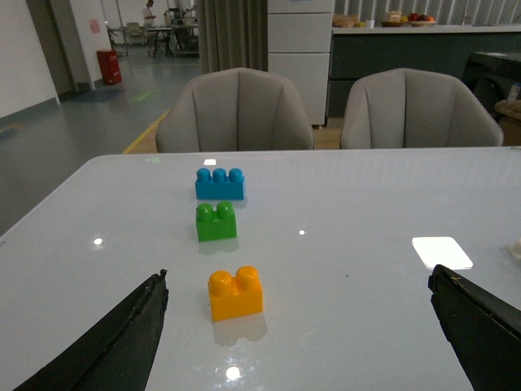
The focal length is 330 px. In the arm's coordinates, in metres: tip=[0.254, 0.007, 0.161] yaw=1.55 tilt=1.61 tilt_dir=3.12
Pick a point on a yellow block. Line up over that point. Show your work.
Yellow block: at (235, 293)
Going straight down, the gripper lands: below the picture
Gap right in the picture ~ -0.029 m
Gap up in the picture ~ 0.207 m
Picture right, in the arm's axes = (cos(yaw), sin(yaw)) = (cos(1.55), sin(1.55)) = (0.021, 1.000)
Picture up, in the arm's axes = (-sin(yaw), cos(yaw)) = (-1.000, 0.021)
Move = gap right * picture right + gap up * picture up = -0.029 * (0.021, 1.000) + 0.207 * (-1.000, 0.021) = (-0.208, -0.025) m
New position = tip + move = (0.254, 0.007) + (-0.208, -0.025) = (0.046, -0.018) m
Distance to move = sqrt((-0.208)**2 + (-0.025)**2) = 0.209 m
Lined up to begin with (within 0.02 m)? 0.209 >= 0.02, so no
